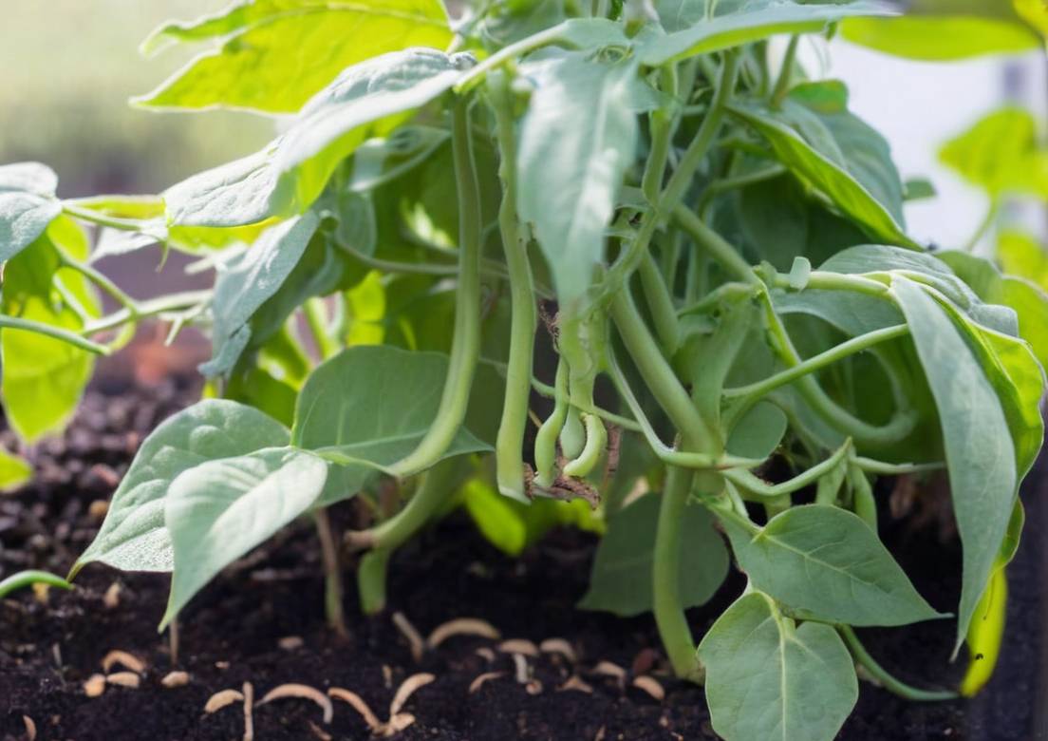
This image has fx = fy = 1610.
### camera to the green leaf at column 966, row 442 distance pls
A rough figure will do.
about 17 inches

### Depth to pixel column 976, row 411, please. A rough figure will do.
about 17 inches

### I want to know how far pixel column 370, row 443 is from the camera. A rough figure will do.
about 20 inches

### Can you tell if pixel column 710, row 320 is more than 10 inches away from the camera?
yes

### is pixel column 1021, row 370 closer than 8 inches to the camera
no

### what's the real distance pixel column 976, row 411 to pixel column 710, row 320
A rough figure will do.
about 5 inches

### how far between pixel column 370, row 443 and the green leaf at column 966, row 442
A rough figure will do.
about 7 inches

